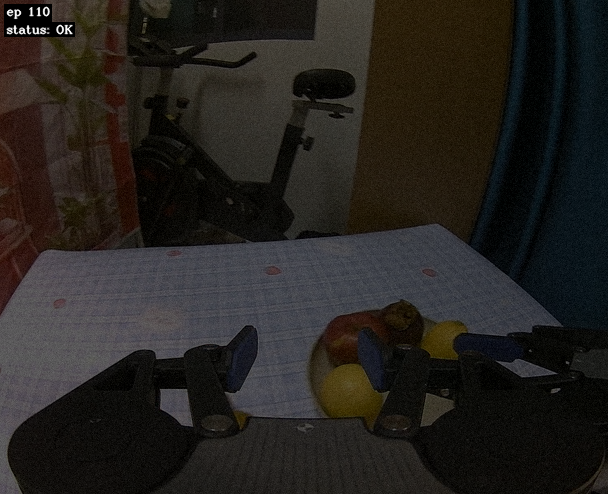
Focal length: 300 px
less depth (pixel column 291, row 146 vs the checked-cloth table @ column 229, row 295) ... the checked-cloth table @ column 229, row 295
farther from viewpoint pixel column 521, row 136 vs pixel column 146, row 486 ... pixel column 521, row 136
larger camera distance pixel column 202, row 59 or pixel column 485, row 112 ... pixel column 202, row 59
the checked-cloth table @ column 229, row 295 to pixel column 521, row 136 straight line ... 66.6 cm
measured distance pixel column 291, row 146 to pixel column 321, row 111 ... 31.9 cm
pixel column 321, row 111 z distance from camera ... 117.6 cm
